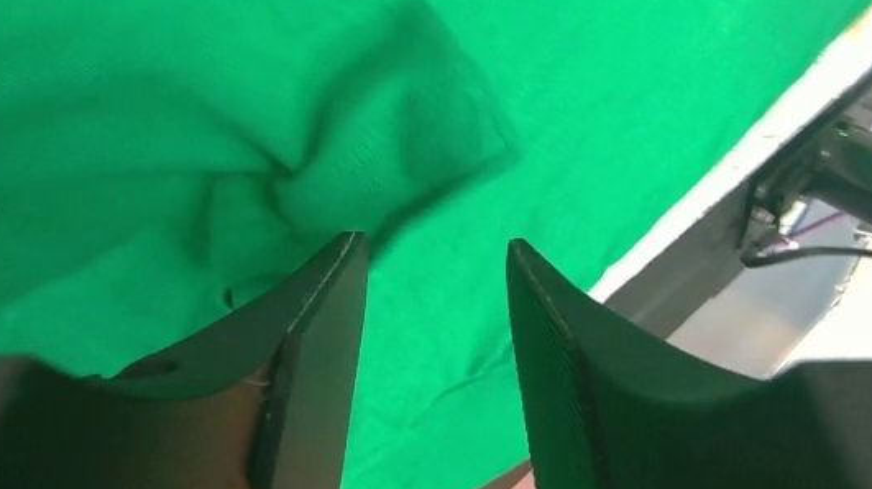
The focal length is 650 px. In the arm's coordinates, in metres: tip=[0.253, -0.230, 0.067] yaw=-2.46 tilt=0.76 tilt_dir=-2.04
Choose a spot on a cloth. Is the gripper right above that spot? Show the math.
Cloth: pixel (250, 15)
Spot straight below the gripper: (333, 171)
Gap right in the image ~ -0.013 m
Gap up in the image ~ 0.044 m
Image right, in the arm's axes = (cos(yaw), sin(yaw)) = (cos(-2.46), sin(-2.46)) = (-0.777, -0.630)
Image up, in the arm's axes = (-sin(yaw), cos(yaw)) = (0.630, -0.777)
Move = gap right * image right + gap up * image up = -0.013 * (-0.777, -0.630) + 0.044 * (0.630, -0.777) = (0.038, -0.026) m
Goal = tip + move = (0.253, -0.230) + (0.038, -0.026) = (0.291, -0.256) m
Distance to move = sqrt(0.038**2 + (-0.026)**2) = 0.046 m
Lined up (within 0.02 m)? 0.046 >= 0.02, so no
